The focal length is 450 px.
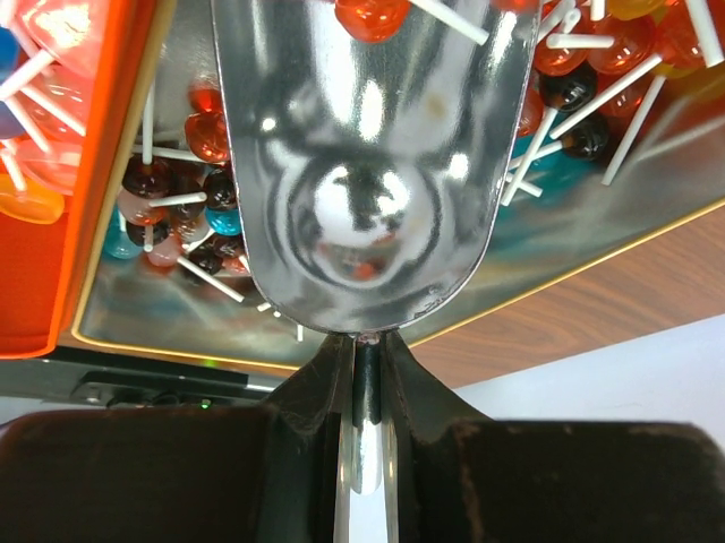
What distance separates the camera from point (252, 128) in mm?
99

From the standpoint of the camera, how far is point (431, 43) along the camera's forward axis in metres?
0.09

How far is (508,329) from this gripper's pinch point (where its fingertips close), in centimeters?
20.2

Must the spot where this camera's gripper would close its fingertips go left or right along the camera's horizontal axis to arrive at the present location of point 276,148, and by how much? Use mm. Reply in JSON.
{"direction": "left", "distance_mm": 20}

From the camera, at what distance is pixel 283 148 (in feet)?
0.34

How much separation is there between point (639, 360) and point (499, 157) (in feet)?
1.21

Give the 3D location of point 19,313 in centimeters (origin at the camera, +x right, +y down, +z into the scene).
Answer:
(-11.4, 1.1, 14.3)

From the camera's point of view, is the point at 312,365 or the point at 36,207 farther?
the point at 36,207

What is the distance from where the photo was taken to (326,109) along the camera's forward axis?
0.10 m

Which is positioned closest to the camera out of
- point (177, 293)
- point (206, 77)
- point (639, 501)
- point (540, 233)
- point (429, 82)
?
point (639, 501)

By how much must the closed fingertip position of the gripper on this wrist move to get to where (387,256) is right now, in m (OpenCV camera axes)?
(0.006, -0.024, -0.034)

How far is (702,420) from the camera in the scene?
35.5cm

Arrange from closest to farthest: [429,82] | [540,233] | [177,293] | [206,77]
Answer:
[429,82] < [206,77] < [540,233] < [177,293]

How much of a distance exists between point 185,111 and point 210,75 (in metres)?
0.02

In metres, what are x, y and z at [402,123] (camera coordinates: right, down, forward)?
(0.007, -0.035, 0.101)

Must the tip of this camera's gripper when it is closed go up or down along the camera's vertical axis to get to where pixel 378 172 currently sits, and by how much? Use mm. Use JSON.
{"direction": "up", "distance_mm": 43}

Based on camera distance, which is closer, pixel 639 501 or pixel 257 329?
pixel 639 501

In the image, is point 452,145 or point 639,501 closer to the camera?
point 639,501

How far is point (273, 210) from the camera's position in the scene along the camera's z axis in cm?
11.0

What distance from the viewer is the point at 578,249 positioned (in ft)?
0.45

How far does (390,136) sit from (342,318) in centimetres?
4.7

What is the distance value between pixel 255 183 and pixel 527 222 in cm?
9.2

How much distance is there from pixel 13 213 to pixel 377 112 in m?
0.14

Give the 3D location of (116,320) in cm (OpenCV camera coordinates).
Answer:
(-9.9, 1.6, 17.1)

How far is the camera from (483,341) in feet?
1.12

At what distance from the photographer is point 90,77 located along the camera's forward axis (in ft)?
0.34

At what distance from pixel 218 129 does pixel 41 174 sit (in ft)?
0.20
